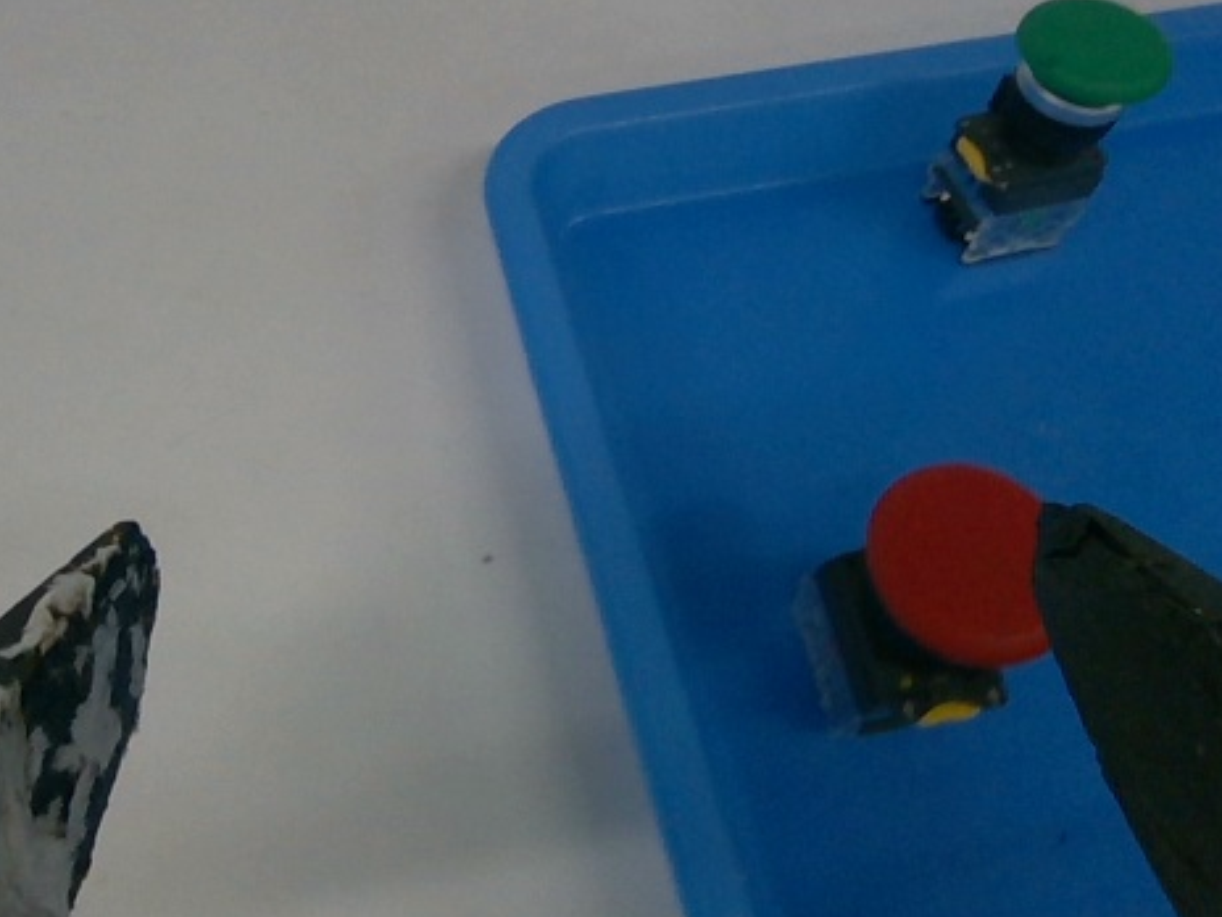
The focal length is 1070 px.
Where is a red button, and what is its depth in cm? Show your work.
Position in the image: (954, 567)
Endpoints: (950, 464), (958, 662)
Apparent size = √((958 - 950)² + (662 - 464)²) = 198 px
Physical size ≈ 3.6 cm
Distance = focal length × physical size / apparent size = 1070 × 3.6 / 198 = 19.5 cm
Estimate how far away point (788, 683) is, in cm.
24.7
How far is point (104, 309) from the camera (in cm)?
30.4
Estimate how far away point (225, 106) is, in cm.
35.1
